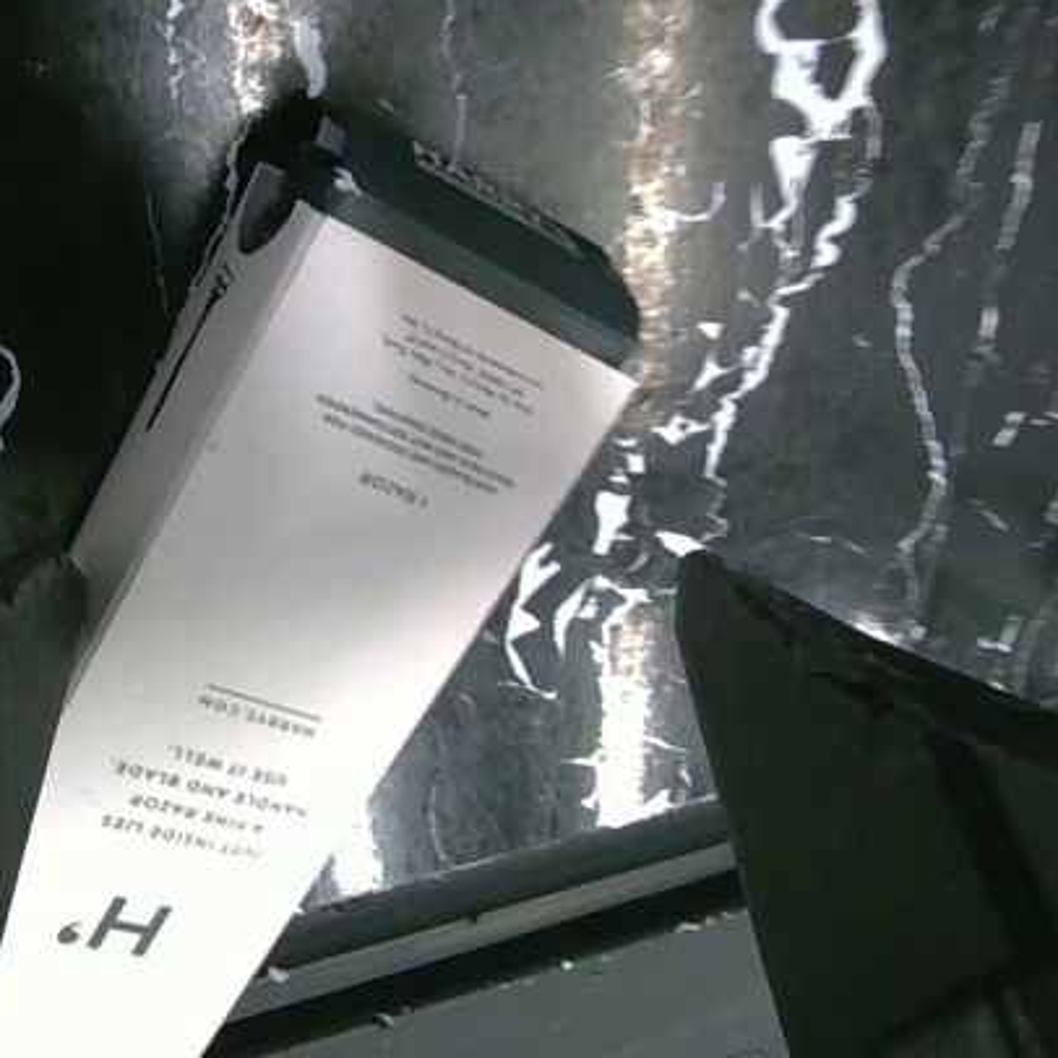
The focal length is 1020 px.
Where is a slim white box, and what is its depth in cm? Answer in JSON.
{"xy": [384, 394], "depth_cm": 14.0}
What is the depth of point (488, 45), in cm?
15.9
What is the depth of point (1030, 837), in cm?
6.9
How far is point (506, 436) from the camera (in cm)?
14.8
